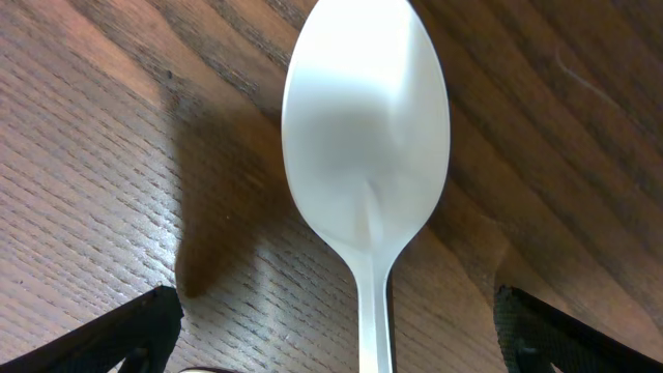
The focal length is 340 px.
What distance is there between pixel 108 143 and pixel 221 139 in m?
0.030

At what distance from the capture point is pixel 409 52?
2.89 inches

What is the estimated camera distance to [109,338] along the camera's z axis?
0.222ft

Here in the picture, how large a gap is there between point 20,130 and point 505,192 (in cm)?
12.9

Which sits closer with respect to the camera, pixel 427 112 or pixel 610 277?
pixel 427 112

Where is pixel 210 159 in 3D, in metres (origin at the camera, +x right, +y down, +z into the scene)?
(-0.032, -0.007, 0.088)

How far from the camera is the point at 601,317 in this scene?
102 millimetres

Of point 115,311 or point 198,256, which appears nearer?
point 115,311

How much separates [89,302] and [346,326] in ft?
0.259

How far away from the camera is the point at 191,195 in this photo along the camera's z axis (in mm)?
91

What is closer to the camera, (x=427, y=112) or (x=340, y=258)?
(x=427, y=112)

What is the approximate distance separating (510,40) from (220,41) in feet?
0.227

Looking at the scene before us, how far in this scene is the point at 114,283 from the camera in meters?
0.100

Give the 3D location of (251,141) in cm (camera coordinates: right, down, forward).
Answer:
(-2.1, -1.2, 8.7)

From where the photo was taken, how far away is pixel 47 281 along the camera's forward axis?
3.93 inches

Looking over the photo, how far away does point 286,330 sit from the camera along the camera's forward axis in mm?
105

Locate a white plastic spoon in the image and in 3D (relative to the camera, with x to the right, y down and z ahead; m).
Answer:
(369, 135), at (0.008, -0.012, 0.078)

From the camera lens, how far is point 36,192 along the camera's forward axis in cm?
9.1
